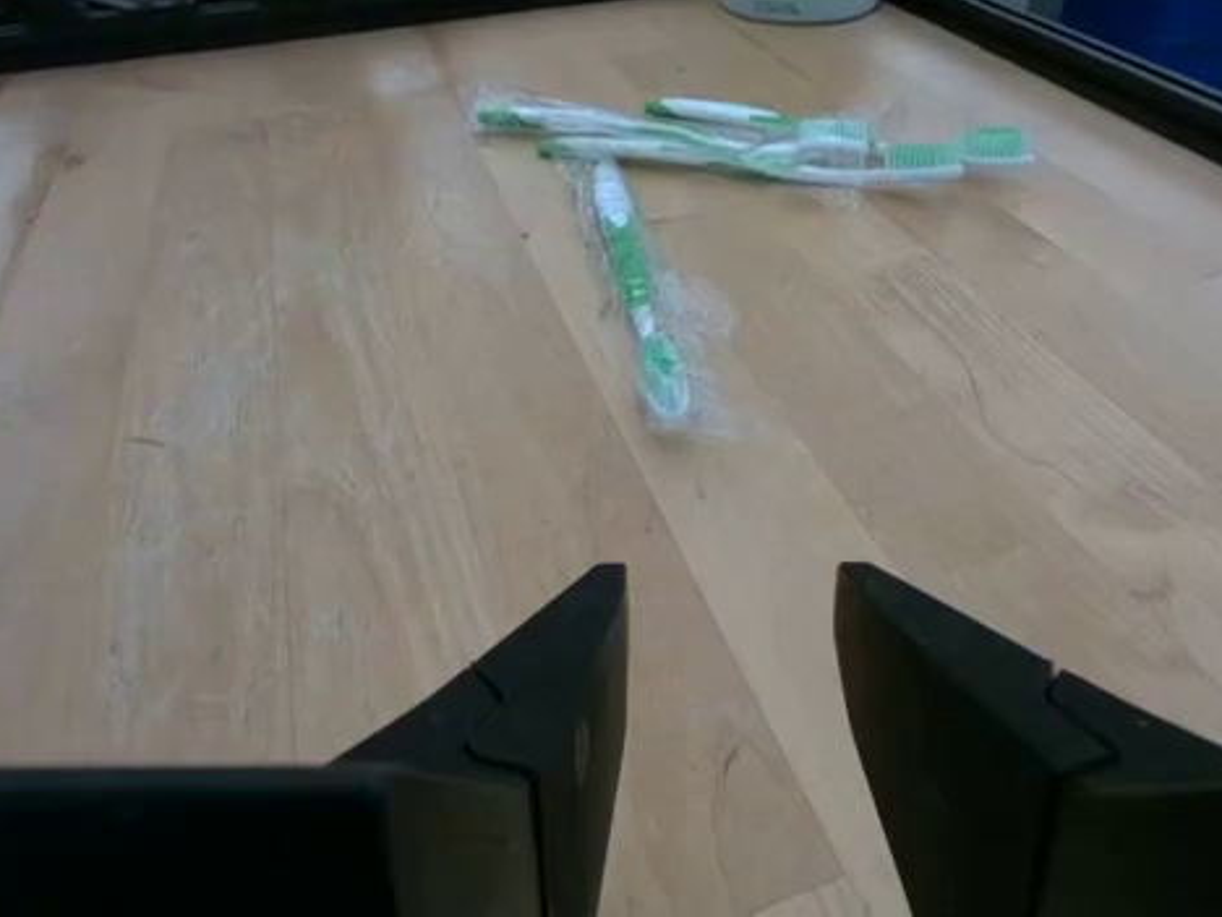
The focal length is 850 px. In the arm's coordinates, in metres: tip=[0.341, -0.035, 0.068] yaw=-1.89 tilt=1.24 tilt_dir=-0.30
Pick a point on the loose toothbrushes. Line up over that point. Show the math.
Loose toothbrushes: pixel (646, 265)
Spot straight below the gripper: (727, 857)
Gap right in the image ≈ -0.015 m
Gap up in the image ≈ 0.204 m
Image right, in the arm's axes = (cos(yaw), sin(yaw)) = (cos(-1.89), sin(-1.89)) = (-0.314, -0.949)
Image up, in the arm's axes = (-sin(yaw), cos(yaw)) = (0.949, -0.314)
Move = gap right * image right + gap up * image up = -0.015 * (-0.314, -0.949) + 0.204 * (0.949, -0.314) = (0.198, -0.050) m
Goal = tip + move = (0.341, -0.035) + (0.198, -0.050) = (0.539, -0.085) m
Distance to move = sqrt(0.198^2 + (-0.050)^2) = 0.204 m
Lined up before moving (within 0.02 m)? 0.204 >= 0.02, so no
